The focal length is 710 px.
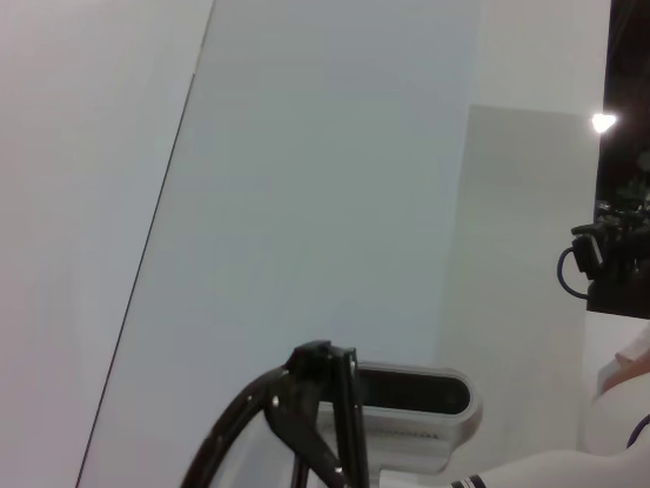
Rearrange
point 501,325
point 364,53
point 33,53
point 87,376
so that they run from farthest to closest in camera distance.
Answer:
point 501,325
point 364,53
point 87,376
point 33,53

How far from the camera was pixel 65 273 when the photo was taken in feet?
2.48

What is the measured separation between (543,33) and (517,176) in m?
0.51

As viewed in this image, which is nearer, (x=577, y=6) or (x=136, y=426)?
(x=136, y=426)

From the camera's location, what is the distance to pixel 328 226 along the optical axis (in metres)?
0.94

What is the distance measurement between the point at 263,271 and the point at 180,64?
308 millimetres

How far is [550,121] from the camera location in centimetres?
214.6

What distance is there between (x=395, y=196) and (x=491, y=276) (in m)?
1.09

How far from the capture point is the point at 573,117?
2.15m

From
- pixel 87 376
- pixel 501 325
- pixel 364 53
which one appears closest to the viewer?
pixel 87 376

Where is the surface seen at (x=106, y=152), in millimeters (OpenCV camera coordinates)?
(-248, -104, 812)

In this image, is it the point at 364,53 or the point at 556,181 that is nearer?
the point at 364,53

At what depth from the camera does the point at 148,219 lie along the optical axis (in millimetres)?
930

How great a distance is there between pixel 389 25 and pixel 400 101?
13.2 centimetres

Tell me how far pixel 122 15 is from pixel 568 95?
5.486 ft

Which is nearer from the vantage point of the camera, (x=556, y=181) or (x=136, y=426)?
(x=136, y=426)

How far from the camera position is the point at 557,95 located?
217.5 centimetres

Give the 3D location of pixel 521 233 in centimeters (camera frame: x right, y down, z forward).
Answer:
(55.1, -3.0, 202.4)

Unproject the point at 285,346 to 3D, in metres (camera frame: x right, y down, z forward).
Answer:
(-0.049, 0.127, 0.887)

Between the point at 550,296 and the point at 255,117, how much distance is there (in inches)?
48.82

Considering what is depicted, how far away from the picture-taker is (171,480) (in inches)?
32.74

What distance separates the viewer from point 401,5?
3.536ft

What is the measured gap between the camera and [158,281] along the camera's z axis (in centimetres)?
91.3
